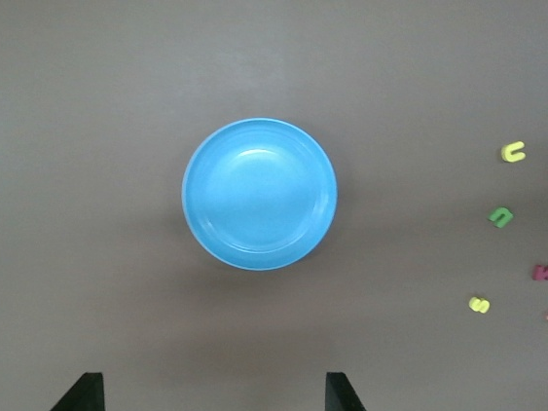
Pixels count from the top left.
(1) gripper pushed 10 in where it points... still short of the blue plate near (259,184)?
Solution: yes
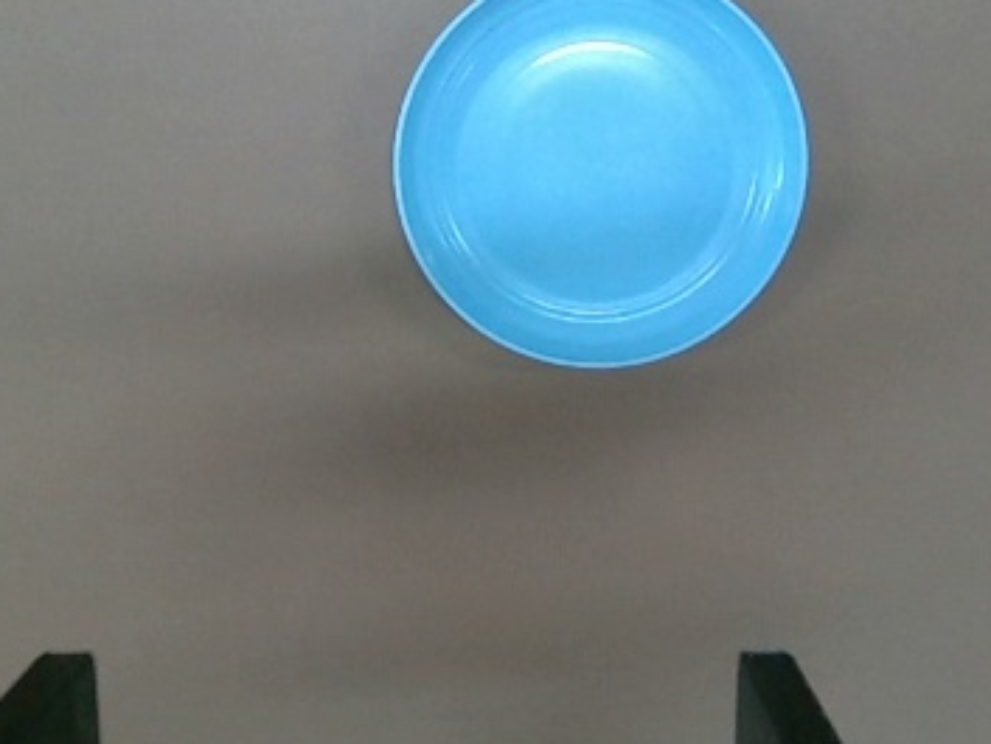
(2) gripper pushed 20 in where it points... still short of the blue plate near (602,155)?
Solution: no
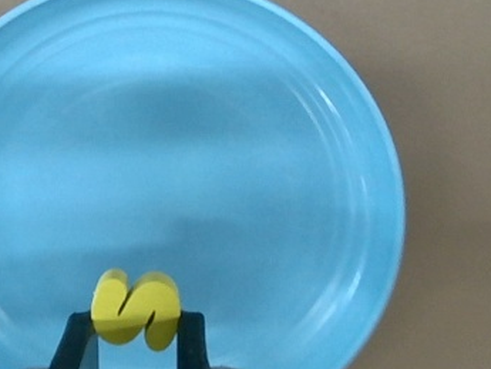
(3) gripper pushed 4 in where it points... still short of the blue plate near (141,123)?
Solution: no
